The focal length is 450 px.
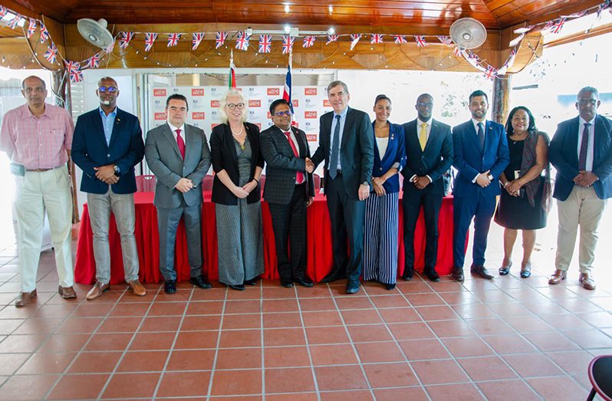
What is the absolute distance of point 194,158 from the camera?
369cm

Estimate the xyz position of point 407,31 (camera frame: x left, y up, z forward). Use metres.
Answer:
(-1.33, 2.21, 5.84)

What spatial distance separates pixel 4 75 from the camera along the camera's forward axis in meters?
7.60

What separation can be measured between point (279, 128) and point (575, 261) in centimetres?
353

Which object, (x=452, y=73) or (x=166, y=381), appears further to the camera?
(x=452, y=73)

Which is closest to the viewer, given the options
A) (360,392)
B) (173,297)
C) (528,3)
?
(360,392)

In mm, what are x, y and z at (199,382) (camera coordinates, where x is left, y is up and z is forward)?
(602, -1023, 2516)

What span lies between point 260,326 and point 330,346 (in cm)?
57

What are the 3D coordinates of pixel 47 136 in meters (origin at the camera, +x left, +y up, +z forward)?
(2.00, 0.50, 3.46)

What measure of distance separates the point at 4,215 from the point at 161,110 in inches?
130

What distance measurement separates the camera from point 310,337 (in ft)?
9.99

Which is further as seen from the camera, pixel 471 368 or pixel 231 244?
pixel 231 244

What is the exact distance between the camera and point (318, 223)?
13.2 ft

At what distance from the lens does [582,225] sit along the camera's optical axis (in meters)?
4.02

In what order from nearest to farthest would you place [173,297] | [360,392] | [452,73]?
[360,392] < [173,297] < [452,73]

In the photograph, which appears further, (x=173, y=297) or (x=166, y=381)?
(x=173, y=297)

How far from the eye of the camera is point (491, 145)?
3.98m

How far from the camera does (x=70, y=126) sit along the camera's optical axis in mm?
3629

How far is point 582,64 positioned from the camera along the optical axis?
7.91 metres

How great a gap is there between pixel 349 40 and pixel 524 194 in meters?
3.19

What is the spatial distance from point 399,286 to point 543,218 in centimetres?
151

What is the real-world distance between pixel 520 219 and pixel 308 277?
205 centimetres

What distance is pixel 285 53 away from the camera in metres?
6.24
